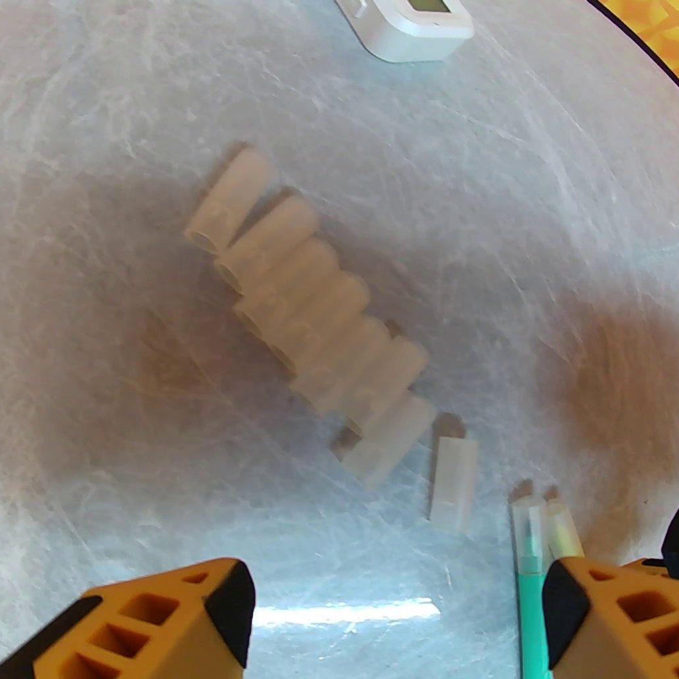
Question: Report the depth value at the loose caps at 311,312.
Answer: around 141 mm

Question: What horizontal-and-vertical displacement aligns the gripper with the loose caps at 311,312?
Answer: left 16 mm / up 31 mm

